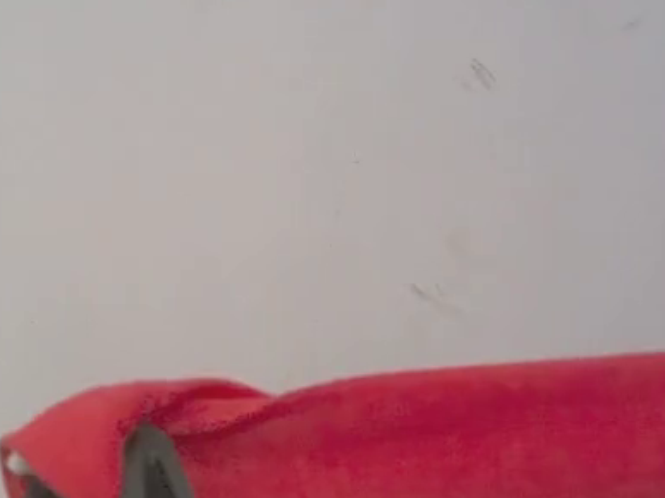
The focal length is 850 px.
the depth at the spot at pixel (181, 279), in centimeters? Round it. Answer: 35 centimeters
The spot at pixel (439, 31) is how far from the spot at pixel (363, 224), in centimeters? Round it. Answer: 8 centimeters
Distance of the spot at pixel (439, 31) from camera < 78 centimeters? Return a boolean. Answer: true
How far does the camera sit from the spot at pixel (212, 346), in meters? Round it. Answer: 0.36 meters
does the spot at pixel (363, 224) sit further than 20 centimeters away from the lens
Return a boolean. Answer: true
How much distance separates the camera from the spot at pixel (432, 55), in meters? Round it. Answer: 0.37 meters
